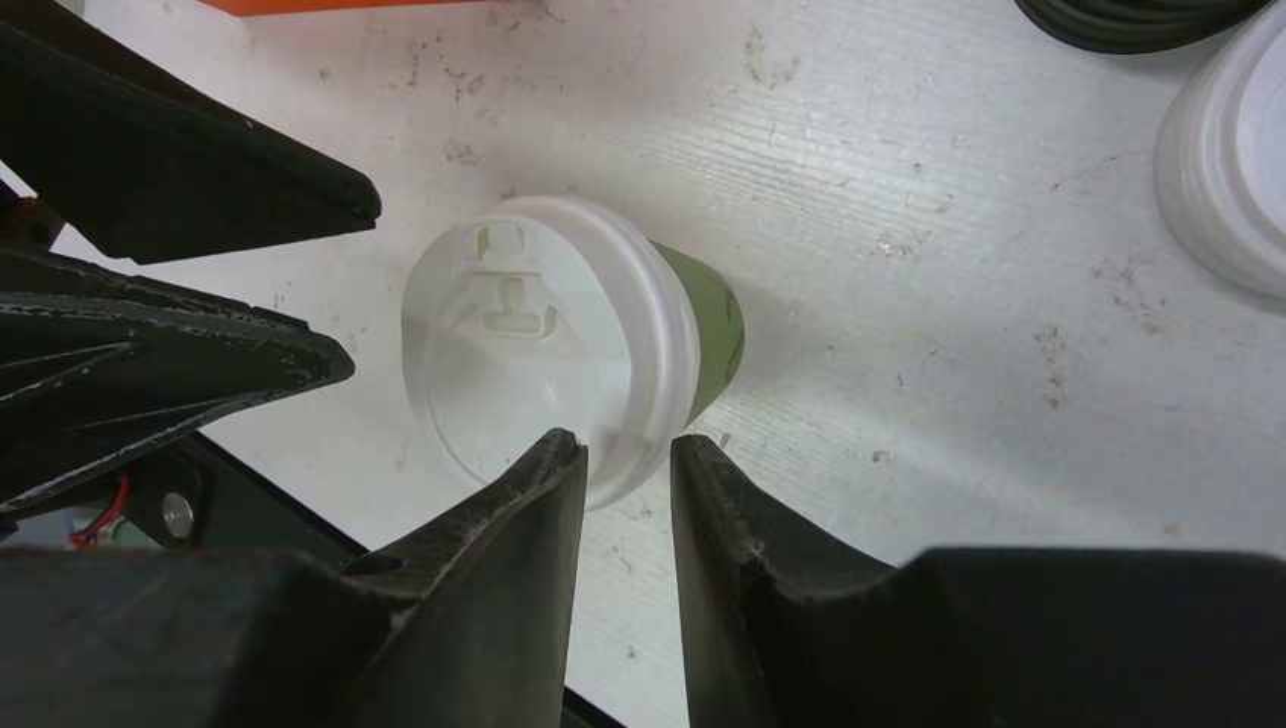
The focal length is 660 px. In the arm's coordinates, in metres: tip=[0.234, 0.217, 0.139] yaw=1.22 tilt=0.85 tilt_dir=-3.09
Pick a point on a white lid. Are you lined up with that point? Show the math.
White lid: at (546, 310)
Going straight down, the gripper lands at: (649, 431)
Gap right in the picture ~ -0.026 m
Gap up in the picture ~ 0.030 m
Picture right, in the arm's axes = (cos(yaw), sin(yaw)) = (cos(1.22), sin(1.22)) = (0.344, 0.939)
Picture up, in the arm's axes = (-sin(yaw), cos(yaw)) = (-0.939, 0.344)
Move = gap right * picture right + gap up * picture up = -0.026 * (0.344, 0.939) + 0.030 * (-0.939, 0.344) = (-0.037, -0.014) m
Target = tip + move = (0.234, 0.217) + (-0.037, -0.014) = (0.197, 0.203) m
Length of the move = sqrt((-0.037)**2 + (-0.014)**2) = 0.040 m
Lined up (within 0.02 m)? 0.040 >= 0.02, so no
